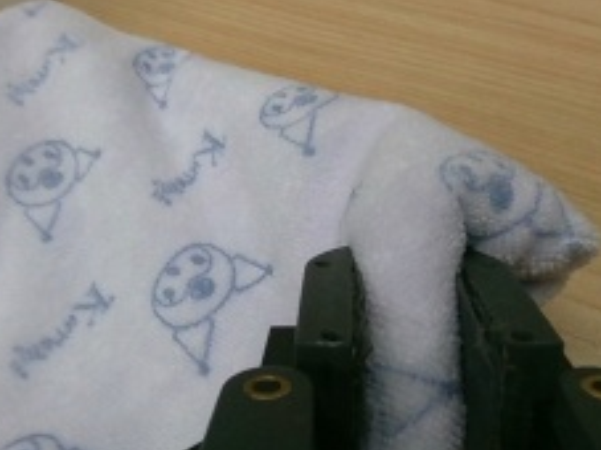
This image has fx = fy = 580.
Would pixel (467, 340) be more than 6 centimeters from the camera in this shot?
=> yes
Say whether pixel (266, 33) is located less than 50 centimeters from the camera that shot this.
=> yes
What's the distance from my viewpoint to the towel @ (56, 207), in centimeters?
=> about 14.5 centimeters
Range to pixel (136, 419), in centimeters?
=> about 9.7 centimeters
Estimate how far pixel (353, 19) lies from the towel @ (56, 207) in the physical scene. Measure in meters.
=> about 0.119 meters
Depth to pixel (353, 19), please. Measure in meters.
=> about 0.205 meters
